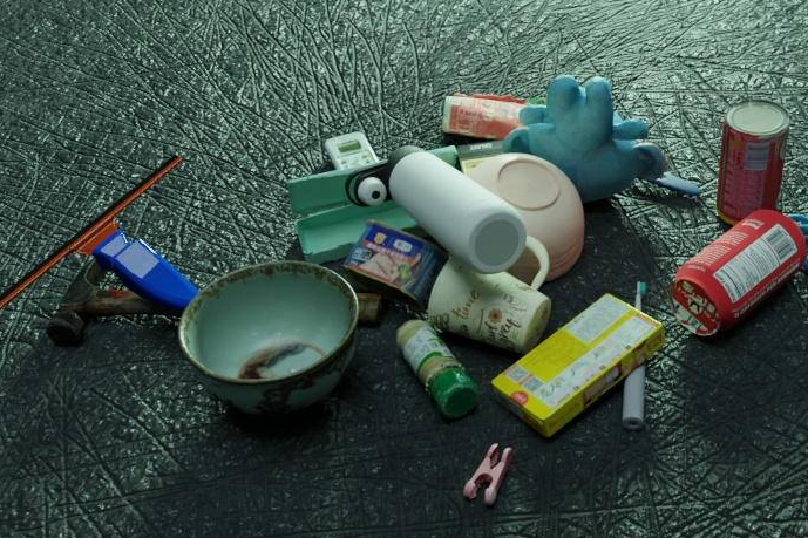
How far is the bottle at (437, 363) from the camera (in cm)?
99.7
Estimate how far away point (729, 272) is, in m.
1.009
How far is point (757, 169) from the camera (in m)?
1.099
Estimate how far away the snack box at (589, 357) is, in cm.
98.4
